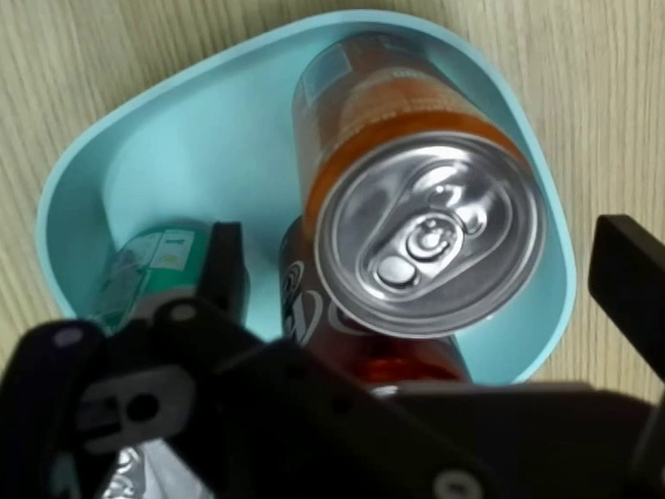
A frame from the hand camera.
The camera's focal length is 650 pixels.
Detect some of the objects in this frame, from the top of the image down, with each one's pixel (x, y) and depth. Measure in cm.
- light blue tray: [212, 140]; 25.0 cm
- orange soda can: [422, 218]; 14.9 cm
- green can: [161, 264]; 23.3 cm
- red soda can: [310, 317]; 19.2 cm

